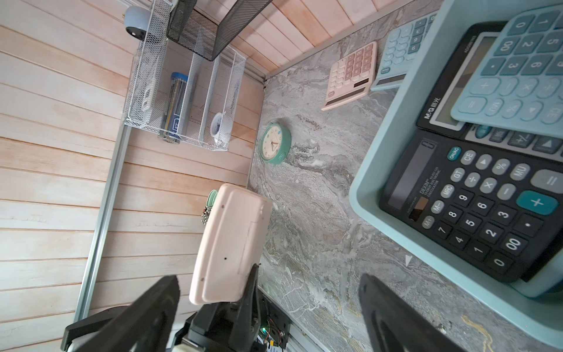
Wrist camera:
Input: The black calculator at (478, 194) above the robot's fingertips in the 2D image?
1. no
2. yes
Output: 2
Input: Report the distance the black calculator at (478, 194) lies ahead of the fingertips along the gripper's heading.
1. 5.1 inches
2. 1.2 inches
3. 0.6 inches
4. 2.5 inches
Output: 1
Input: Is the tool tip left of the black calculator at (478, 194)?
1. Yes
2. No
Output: 1
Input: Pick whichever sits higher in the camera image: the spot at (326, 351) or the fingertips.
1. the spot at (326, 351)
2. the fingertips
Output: 2
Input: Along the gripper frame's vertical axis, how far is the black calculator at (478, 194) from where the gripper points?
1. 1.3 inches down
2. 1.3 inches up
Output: 1
